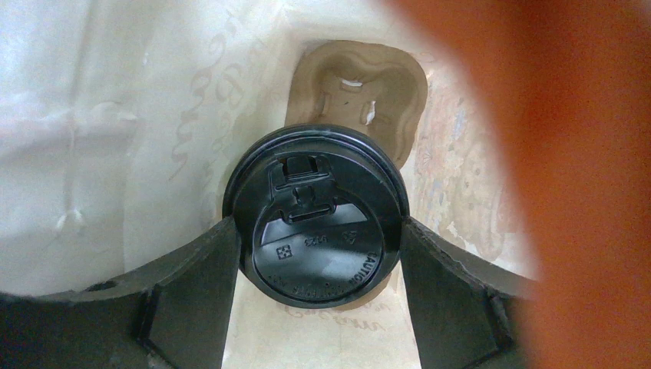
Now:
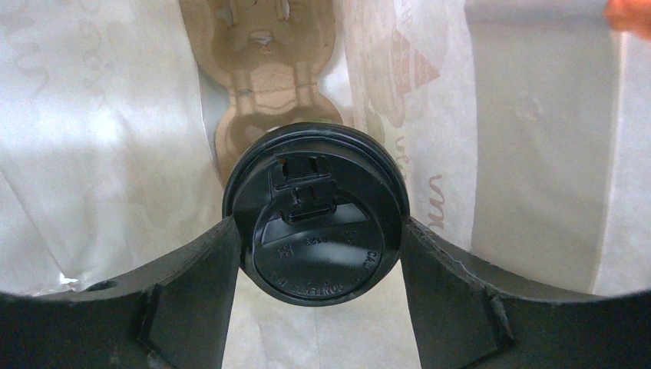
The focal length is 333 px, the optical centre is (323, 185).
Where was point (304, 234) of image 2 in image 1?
moved
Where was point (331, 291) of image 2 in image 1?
moved
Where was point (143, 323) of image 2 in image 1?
on the gripper
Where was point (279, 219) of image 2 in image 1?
moved
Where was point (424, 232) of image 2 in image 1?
on the gripper
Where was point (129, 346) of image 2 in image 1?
on the gripper
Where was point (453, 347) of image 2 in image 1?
on the gripper
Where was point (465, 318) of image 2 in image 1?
on the gripper
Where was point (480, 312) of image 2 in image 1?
on the gripper
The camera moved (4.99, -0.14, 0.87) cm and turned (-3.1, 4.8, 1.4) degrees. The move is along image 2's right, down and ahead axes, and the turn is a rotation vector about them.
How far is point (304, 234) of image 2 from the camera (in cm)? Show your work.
Match in image 1: it moved, so can't triangulate
Depth ≈ 14.1 cm
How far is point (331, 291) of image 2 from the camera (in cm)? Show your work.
Match in image 1: it moved, so can't triangulate
Depth ≈ 14.8 cm
